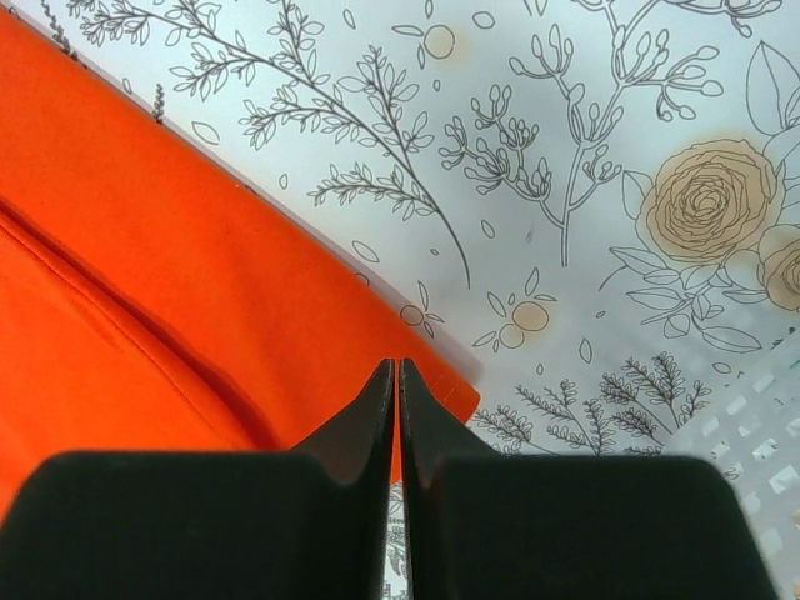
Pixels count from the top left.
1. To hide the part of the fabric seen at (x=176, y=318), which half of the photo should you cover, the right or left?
left
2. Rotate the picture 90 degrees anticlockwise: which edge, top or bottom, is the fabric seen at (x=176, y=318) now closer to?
bottom
